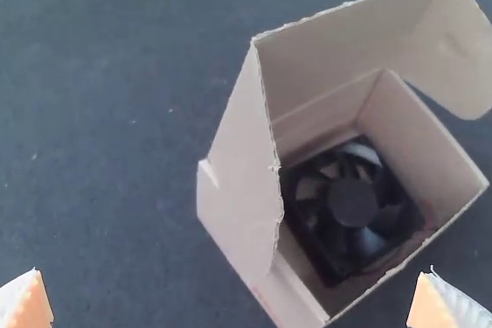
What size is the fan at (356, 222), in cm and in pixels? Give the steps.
Physical size ≈ 9.5 cm
Edge pixels: (314, 157), (379, 258)
Size in pixels = √((379 - 314)² + (258 - 157)²) = 120 px
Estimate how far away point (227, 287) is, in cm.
35.7
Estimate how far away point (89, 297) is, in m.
0.342
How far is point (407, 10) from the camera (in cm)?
28.3
